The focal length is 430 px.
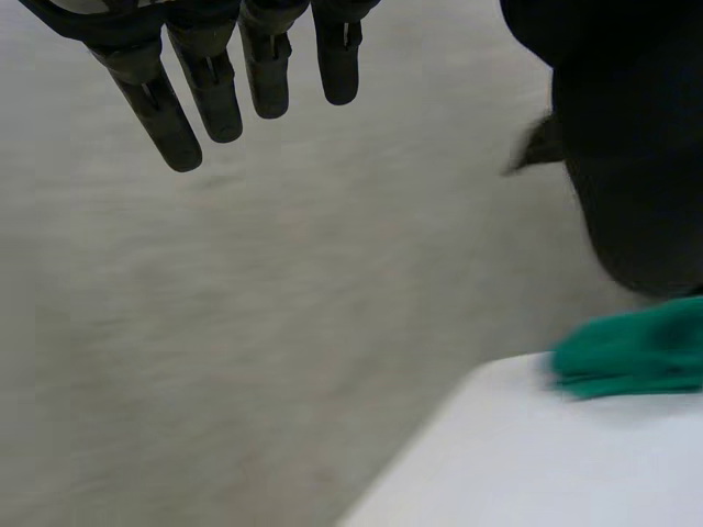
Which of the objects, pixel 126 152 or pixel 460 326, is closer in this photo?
pixel 126 152

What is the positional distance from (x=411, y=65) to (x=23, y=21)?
31.88 inches

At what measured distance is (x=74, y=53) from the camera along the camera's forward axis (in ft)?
2.100

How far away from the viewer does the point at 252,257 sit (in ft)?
2.295

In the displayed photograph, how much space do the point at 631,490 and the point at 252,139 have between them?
727mm

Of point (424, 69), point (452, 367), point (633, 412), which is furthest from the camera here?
point (424, 69)

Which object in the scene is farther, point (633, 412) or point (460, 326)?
point (460, 326)

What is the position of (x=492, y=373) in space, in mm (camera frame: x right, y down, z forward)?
(283, 216, 870)

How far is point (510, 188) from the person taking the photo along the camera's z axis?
1189 mm

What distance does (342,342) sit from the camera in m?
0.745

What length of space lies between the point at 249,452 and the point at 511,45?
1.495 m

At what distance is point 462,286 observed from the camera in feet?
3.152

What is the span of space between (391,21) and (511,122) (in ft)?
1.528

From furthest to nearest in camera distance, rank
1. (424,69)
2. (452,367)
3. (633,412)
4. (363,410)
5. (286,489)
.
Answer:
1. (424,69)
2. (452,367)
3. (363,410)
4. (286,489)
5. (633,412)

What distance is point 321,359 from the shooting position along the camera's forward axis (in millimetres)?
713

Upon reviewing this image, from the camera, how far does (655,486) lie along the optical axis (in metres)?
0.410

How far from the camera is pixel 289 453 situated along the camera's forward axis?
2.089ft

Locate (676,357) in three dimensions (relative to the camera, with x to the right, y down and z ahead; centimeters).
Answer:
(39.3, 11.0, 51.9)

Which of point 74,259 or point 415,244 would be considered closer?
point 74,259

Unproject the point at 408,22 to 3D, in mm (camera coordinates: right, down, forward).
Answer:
(149, -660, 1153)

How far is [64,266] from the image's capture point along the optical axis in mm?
549

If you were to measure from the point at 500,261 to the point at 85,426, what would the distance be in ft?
2.965

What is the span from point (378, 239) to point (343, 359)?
0.257 metres
